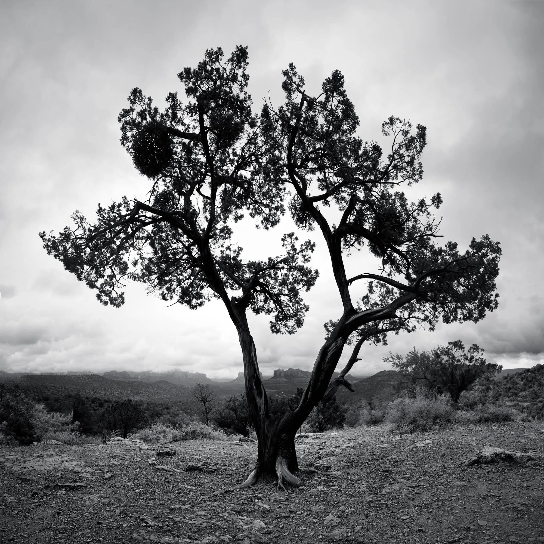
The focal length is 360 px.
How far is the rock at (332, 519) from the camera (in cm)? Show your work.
Opposite edges: (323, 524), (336, 514)
Actual span ≈ 24.3 cm
Span in the image = sqrt((336 - 323)^2 + (524 - 514)^2) = 16 px
Depth = focal length * actual span / span in the image = 360 * 24.3 / 16 = 546.8 cm
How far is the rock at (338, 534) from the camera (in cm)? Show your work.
Opposite edges: (328, 536), (347, 530)
Actual span ≈ 28.3 cm
Span in the image = sqrt((347 - 328)^2 + (536 - 530)^2) = 20 px
Depth = focal length * actual span / span in the image = 360 * 28.3 / 20 = 509.4 cm
